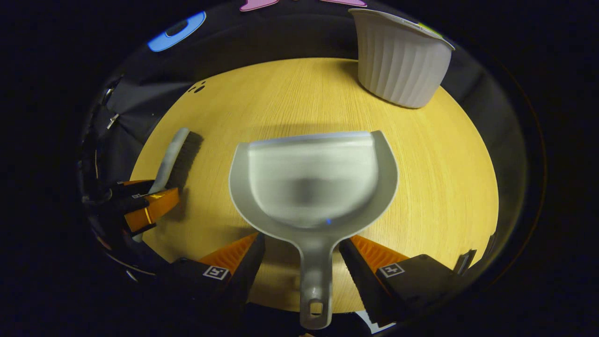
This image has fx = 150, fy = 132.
What's the camera's distance to the dustpan @ [313, 180]? (in cm) Number only.

18.0

Guess how far pixel [331, 97] is from the lens. (in cm) Number only.

25.6

In this picture, how far from the camera is pixel [240, 228]? (in cm) Number only.

17.6

Okay, pixel [269, 121] versus pixel [288, 159]: which one's closer to the camera?

pixel [288, 159]

distance the dustpan @ [313, 180] and pixel [240, 228]
(in cm) Number only.

12.2

Please tell me the depth of pixel [215, 245] as seen from the camera. (in cm) Number only.

16.8

Please tell me the depth of pixel [286, 162] as seen from the camera. (in cm) Number only.

19.0

